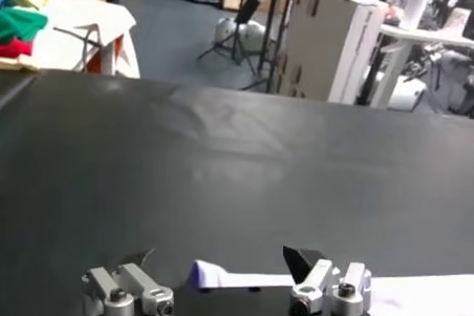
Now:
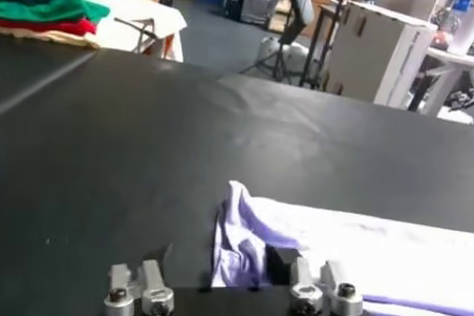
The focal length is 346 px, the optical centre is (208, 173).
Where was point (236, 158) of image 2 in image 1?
[196, 191]
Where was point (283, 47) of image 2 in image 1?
[240, 27]
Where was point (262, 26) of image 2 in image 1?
[217, 5]
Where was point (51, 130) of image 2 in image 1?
out of view
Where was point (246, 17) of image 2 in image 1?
out of view
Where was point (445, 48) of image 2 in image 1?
[396, 24]
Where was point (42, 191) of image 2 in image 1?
out of view
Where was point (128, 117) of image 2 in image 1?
[73, 159]
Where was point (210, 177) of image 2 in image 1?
[167, 228]
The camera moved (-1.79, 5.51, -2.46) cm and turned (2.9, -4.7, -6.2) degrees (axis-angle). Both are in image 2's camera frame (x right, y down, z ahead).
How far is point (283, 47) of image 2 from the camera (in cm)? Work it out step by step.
Match in image 1: (240, 27)
Lens distortion: small
Corrected for the turn = (240, 27) rotated by (-2.9, 4.7, 6.2) degrees = (283, 51)
Shift in y = 51 − 47 = 4 px, too small to triangulate
Depth by eye ≈ 359.0 cm
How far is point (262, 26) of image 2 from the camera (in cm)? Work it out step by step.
Match in image 1: (217, 5)
Lens distortion: small
Corrected for the turn = (217, 5) rotated by (-2.9, 4.7, 6.2) degrees = (262, 28)
Shift in y = 28 − 26 = 2 px, too small to triangulate
Depth by eye ≈ 573.3 cm
